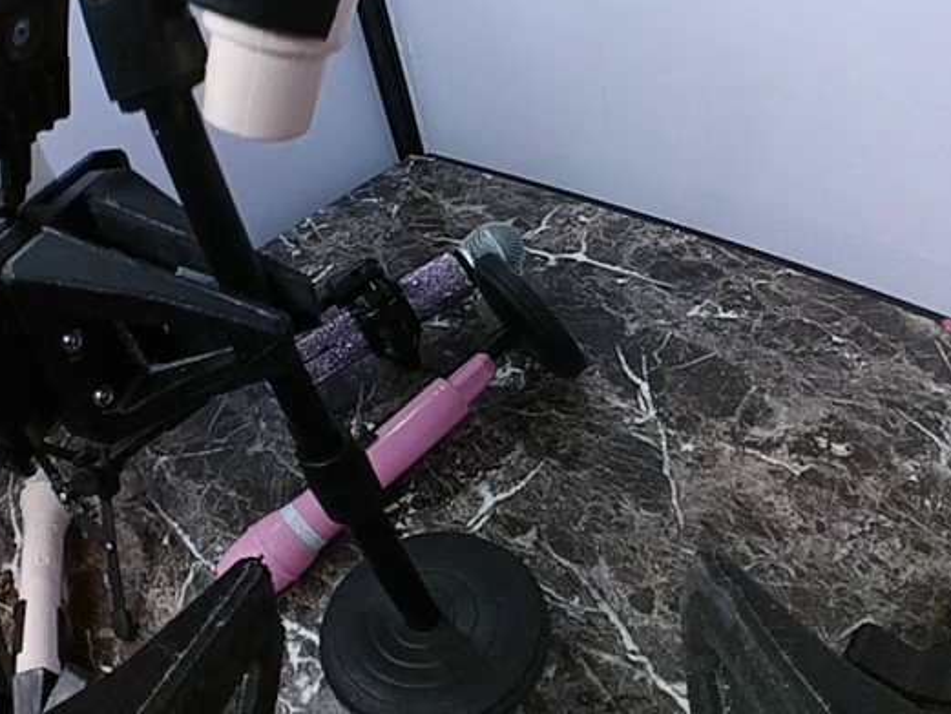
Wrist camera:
Question: What lateral offset separates the pale microphone at [263, 75] from the gripper's fingertips (cm)? Round it.
Answer: 4 cm to the left

Question: In the end effector frame, what up/down move lines me up with the pale microphone at [263, 75] (cm)? Round it.
Answer: 7 cm up

Question: What's the approach distance from the fingertips to the pale microphone at [263, 75] (cm)? Round it.
Answer: 5 cm

